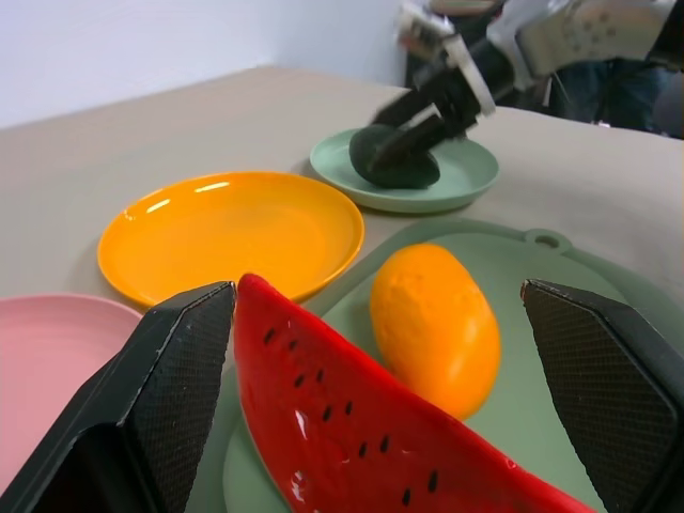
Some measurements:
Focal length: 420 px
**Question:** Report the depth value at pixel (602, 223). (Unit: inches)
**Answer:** 14.5 in.

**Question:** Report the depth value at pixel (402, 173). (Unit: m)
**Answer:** 0.390 m.

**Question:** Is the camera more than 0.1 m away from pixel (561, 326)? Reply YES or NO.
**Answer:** NO.

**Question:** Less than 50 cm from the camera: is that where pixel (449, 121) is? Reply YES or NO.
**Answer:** YES.

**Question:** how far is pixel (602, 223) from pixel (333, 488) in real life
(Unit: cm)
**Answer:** 33.6 cm.

